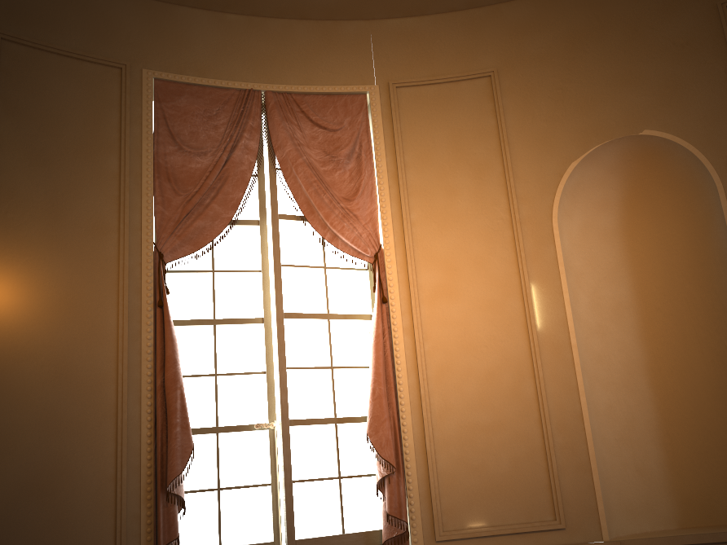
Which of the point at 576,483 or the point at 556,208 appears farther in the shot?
the point at 556,208

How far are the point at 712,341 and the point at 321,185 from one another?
2491mm

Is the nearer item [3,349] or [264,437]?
[3,349]

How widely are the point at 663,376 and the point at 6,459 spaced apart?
11.6 ft

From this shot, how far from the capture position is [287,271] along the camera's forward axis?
434 cm

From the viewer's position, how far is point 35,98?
4.00 metres

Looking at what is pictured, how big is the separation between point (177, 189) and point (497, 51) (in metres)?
2.19

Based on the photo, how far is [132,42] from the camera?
14.4ft

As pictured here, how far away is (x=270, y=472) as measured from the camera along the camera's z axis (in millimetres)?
4033

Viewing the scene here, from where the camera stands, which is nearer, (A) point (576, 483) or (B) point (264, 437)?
(A) point (576, 483)

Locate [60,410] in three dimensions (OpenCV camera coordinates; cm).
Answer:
(-146, 67, 358)

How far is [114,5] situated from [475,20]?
7.31 feet

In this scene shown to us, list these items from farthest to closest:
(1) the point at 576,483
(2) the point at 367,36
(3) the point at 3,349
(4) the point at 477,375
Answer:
(2) the point at 367,36, (4) the point at 477,375, (1) the point at 576,483, (3) the point at 3,349

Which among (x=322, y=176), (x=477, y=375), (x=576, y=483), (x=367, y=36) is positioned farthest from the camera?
(x=367, y=36)

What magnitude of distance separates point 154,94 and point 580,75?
101 inches

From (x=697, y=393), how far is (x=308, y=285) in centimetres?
238

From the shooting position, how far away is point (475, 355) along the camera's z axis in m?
4.11

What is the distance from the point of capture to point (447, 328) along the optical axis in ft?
13.7

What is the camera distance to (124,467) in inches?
142

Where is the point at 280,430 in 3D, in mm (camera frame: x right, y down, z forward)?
(-457, 878, 4025)

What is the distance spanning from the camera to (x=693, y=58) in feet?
13.6

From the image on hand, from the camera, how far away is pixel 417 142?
14.9 ft

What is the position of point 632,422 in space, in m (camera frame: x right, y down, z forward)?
(1.59, 0.89, 4.16)
